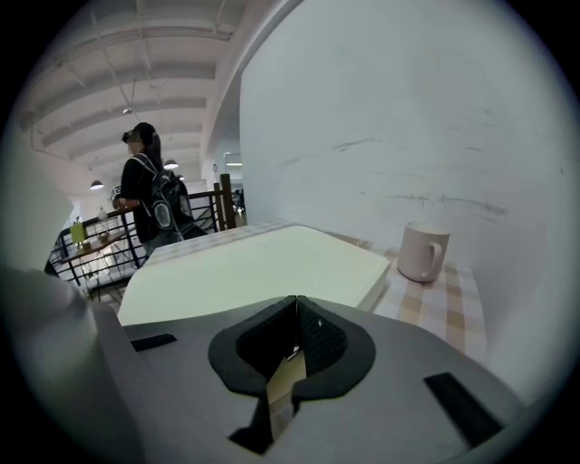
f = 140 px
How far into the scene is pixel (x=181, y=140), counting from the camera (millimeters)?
approximately 3338 mm

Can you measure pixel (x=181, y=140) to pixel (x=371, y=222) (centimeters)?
approximately 587.1 cm

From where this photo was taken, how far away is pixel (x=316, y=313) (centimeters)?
approximately 8.0 cm

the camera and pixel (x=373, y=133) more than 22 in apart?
no

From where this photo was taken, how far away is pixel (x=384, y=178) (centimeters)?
approximately 29.8 cm

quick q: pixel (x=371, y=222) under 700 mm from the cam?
yes

